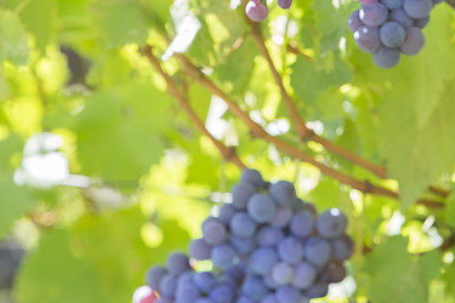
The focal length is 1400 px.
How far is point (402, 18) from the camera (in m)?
0.710
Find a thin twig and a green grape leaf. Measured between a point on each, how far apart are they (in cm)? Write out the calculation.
Thin twig: pixel (278, 78), depth ≈ 86.7 cm
Green grape leaf: pixel (425, 109), depth ≈ 82.7 cm
Gap across the image ≈ 8.7 cm
Depth gap = 86.7 - 82.7 = 4.0 cm
Total distance = √(gap across the image² + depth gap²) = √(8.7² + 4.0²) = 9.6 cm
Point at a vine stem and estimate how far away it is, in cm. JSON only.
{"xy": [288, 144], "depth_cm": 87.7}
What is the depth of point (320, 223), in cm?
84.6
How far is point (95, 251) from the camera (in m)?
1.167
